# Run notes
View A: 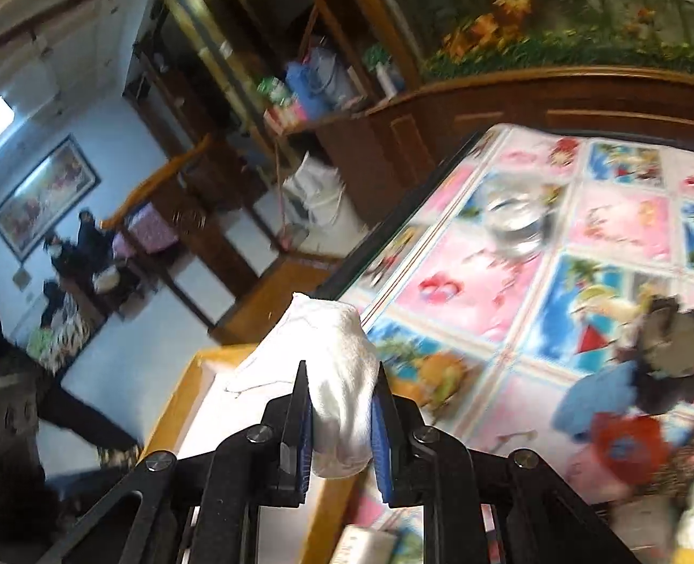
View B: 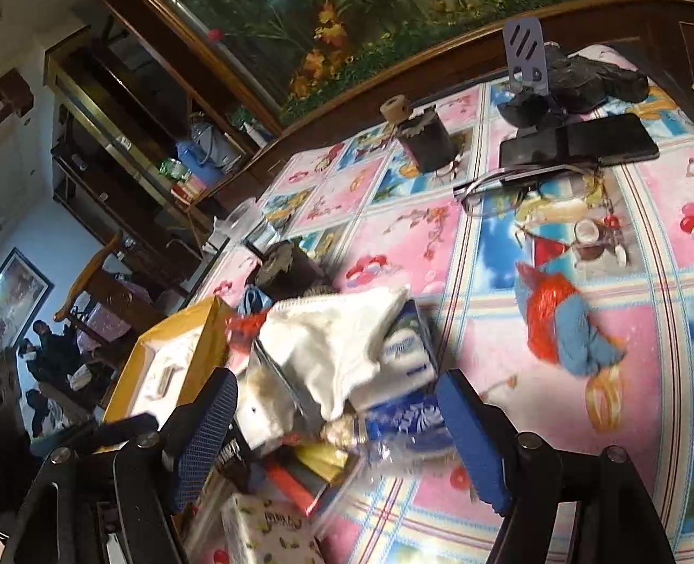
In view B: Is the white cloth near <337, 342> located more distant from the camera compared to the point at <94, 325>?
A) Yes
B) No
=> B
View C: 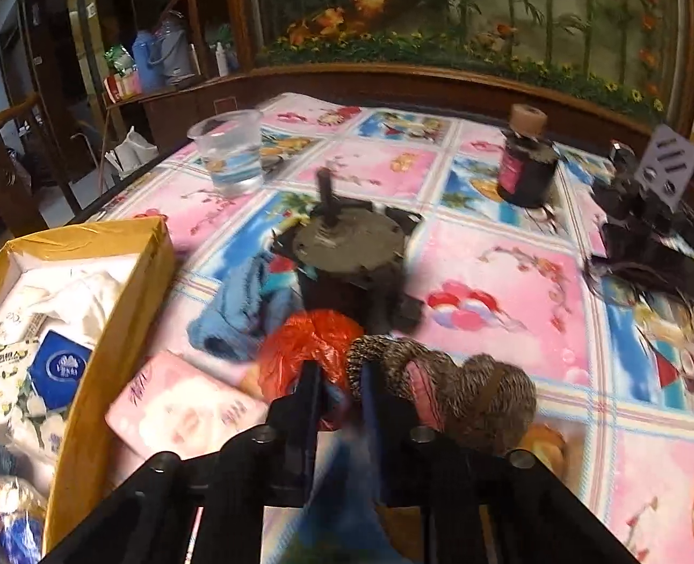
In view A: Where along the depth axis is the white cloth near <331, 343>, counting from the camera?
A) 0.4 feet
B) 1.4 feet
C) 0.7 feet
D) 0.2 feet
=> A
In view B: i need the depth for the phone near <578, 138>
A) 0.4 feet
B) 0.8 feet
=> B
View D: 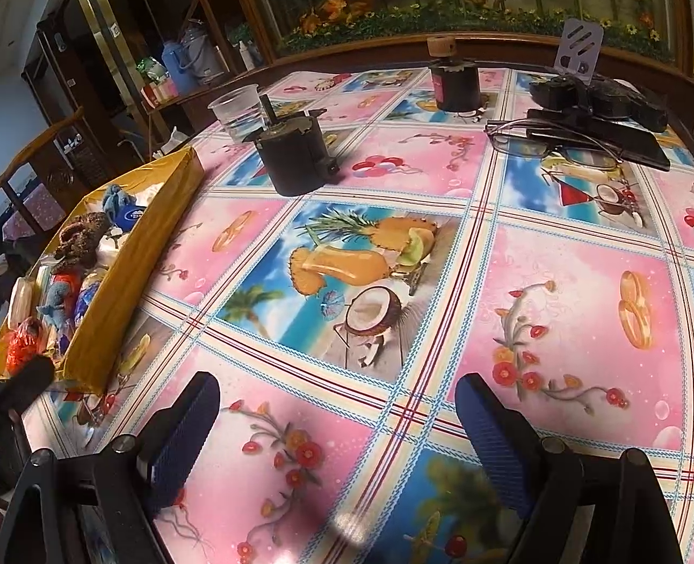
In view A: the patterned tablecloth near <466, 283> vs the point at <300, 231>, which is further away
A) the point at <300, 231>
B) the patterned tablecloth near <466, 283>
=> A
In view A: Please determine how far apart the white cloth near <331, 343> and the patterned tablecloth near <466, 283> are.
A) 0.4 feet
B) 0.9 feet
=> B
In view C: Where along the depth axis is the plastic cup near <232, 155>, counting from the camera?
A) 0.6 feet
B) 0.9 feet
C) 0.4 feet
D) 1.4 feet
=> B
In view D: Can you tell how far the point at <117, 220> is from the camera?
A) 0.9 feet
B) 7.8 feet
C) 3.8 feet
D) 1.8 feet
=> A
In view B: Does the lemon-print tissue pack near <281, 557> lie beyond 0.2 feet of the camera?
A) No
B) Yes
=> B
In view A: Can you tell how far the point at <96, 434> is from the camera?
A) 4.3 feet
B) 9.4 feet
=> A
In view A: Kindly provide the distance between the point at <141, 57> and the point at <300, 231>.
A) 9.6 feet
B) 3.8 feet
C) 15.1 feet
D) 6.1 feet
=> A
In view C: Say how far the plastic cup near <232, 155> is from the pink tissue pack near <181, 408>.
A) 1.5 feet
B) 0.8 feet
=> B
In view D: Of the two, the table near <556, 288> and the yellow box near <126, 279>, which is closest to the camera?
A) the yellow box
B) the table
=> B
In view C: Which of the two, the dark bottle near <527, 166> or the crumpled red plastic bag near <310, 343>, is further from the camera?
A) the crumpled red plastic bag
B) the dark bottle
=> B
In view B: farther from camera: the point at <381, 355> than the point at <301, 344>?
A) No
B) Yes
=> A
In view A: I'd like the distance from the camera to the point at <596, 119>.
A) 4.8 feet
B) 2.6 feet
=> B
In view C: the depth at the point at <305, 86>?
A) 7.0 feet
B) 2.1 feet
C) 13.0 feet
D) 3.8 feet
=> D
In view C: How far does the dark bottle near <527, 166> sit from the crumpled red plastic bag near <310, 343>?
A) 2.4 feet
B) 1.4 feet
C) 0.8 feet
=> C
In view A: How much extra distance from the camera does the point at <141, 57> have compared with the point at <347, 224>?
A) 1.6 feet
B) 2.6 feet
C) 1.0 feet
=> A
